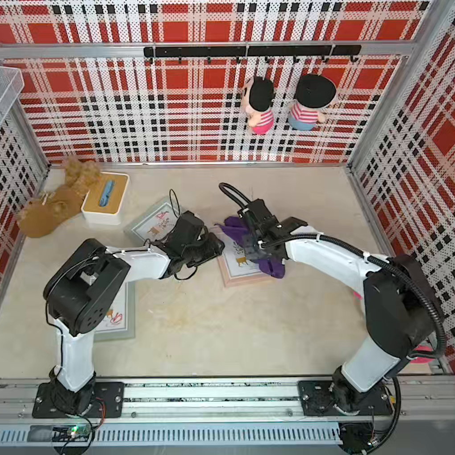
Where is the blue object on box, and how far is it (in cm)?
(110, 184), 112.5 cm
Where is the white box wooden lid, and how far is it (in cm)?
(91, 211), 105.3 cm
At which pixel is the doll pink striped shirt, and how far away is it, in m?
(258, 93), 0.959 m
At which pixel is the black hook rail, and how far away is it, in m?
(323, 50), 0.901 m
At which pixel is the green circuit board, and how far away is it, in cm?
(62, 433), 72.9 cm
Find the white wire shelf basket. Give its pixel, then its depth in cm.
(0, 86), 92.2 cm
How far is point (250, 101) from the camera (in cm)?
95.4
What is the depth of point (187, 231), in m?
0.759
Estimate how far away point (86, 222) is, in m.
1.071
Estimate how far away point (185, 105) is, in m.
1.094
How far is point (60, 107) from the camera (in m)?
1.089
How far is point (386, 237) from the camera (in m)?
1.087
